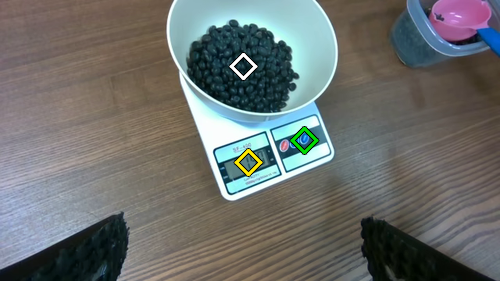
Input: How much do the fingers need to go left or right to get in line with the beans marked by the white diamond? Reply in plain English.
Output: The left-right offset of the beans marked by the white diamond with respect to the end effector is 8 mm to the left.
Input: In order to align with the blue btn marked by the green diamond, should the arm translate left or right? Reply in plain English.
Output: Relative to my fingers, the blue btn marked by the green diamond is on my right.
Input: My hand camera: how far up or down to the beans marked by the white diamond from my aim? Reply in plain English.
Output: From the hand camera's perspective, the beans marked by the white diamond is offset from the gripper centerline by 24 mm up.
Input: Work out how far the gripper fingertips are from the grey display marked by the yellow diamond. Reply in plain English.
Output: The straight-line distance between the gripper tips and the grey display marked by the yellow diamond is 198 mm.
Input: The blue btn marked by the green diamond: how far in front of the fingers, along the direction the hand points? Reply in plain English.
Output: Along where the gripper points, the separation between its tips and the blue btn marked by the green diamond is 212 mm.
